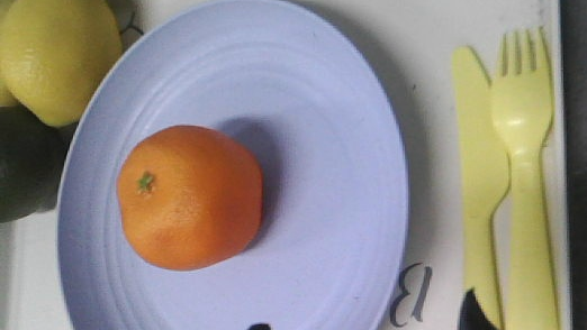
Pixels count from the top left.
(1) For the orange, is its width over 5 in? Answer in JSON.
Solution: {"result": false}
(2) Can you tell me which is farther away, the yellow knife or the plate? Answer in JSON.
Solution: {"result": "plate"}
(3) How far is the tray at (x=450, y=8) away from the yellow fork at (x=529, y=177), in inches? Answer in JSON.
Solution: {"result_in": 3.7}
